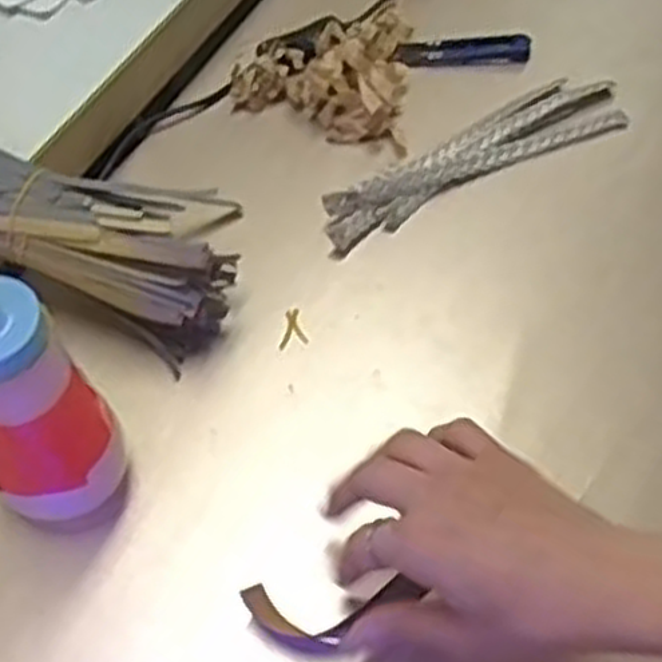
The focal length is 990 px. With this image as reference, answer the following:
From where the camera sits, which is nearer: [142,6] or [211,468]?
[211,468]

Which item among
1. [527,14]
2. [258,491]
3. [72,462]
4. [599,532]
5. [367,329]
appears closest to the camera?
[599,532]

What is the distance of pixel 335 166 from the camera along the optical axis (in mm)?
621

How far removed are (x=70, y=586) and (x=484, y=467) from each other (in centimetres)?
20.6

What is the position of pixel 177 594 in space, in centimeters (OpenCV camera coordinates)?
(-7.1, 12.2, 45.0)

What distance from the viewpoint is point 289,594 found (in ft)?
1.496

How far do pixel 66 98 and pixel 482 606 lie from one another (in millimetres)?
439

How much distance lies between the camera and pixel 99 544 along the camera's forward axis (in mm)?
472

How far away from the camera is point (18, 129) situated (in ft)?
2.073

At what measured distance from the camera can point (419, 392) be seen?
1.716ft

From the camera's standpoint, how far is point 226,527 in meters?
0.477

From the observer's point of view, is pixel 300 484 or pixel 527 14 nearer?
pixel 300 484

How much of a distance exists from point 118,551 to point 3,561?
0.055 m

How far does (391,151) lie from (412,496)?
0.951ft

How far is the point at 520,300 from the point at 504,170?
97mm

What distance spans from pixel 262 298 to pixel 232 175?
9.6 cm

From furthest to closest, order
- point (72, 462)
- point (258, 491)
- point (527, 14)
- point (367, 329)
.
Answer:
point (527, 14) → point (367, 329) → point (258, 491) → point (72, 462)

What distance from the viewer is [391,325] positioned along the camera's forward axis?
0.548m

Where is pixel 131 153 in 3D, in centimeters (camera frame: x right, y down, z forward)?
(-12.5, -11.0, 63.7)

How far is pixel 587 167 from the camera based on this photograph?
607 mm

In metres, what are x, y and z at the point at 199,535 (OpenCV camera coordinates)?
(-0.063, 0.099, 0.472)

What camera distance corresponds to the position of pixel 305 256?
22.66 inches
